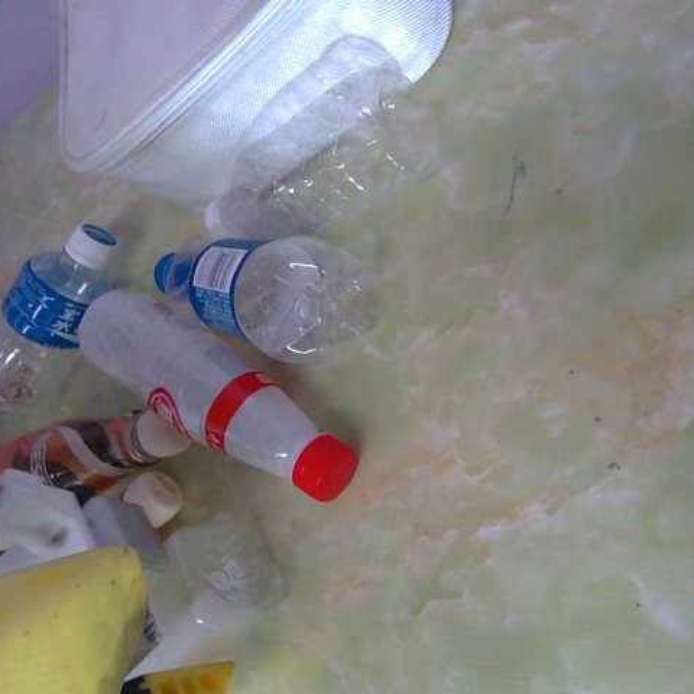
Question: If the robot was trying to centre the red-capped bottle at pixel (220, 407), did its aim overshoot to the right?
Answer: Yes

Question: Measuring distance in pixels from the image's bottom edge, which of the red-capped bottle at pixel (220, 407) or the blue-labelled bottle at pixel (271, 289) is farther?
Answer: The blue-labelled bottle

